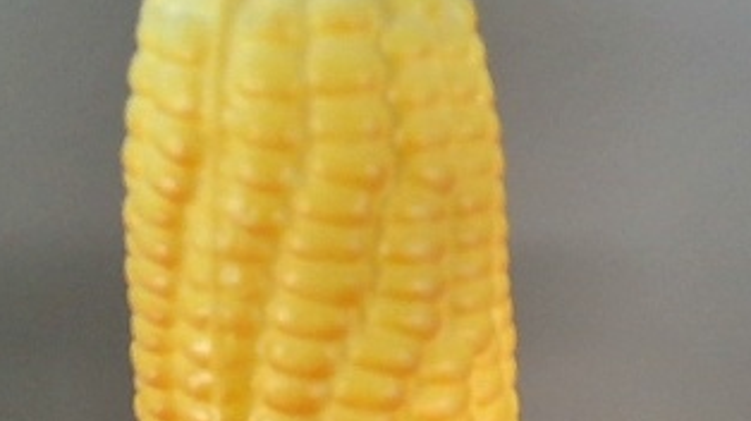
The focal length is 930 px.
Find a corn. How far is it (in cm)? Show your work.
Location: (319, 209)
Edges: (131, 293), (505, 270)
Size in pixels = sqrt((505 - 131)^2 + (293 - 270)^2) = 375 px
Physical size ≈ 4.3 cm
Distance from the camera = focal length * physical size / size in pixels = 930 * 4.3 / 375 = 10.7 cm
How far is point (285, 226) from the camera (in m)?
0.099
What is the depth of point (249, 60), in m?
0.094
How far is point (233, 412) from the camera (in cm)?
10.5
